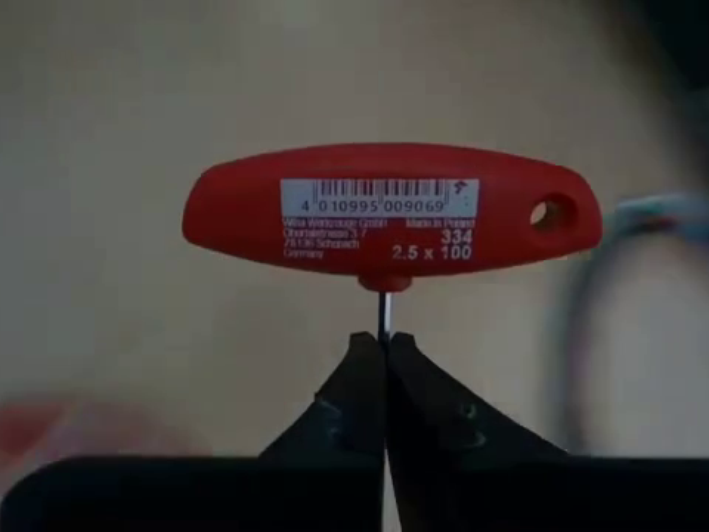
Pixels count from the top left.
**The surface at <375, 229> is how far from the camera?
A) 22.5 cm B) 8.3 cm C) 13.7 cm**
B

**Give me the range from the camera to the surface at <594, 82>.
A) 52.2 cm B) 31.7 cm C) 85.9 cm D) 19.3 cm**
B

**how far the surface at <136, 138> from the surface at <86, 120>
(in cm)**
2.0 cm

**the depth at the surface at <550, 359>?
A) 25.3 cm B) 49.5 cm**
A

